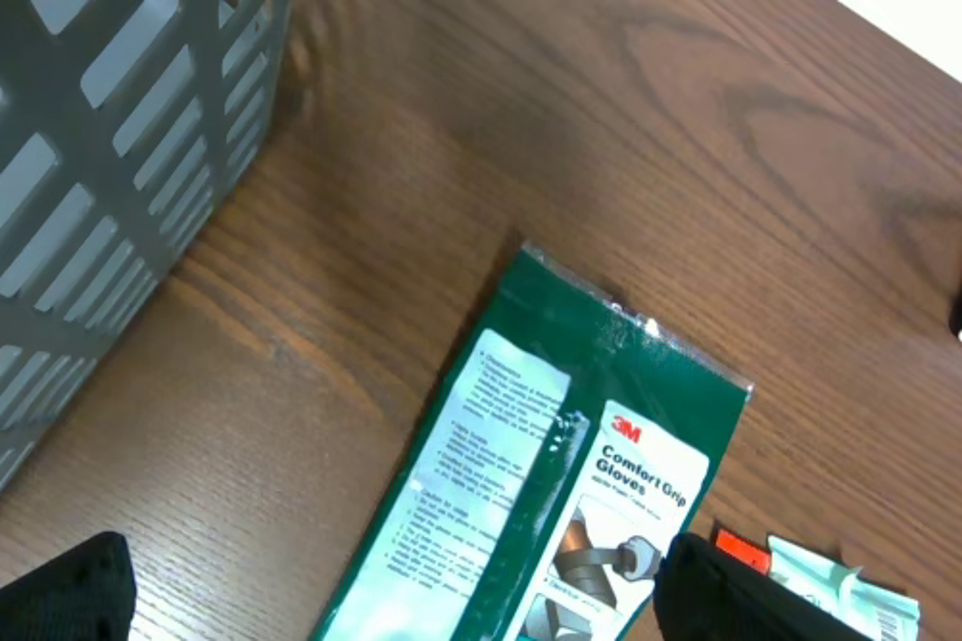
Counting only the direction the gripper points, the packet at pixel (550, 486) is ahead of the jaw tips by 15.6 cm.
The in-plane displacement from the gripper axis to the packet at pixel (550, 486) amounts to 7.1 cm right and 11.0 cm down.
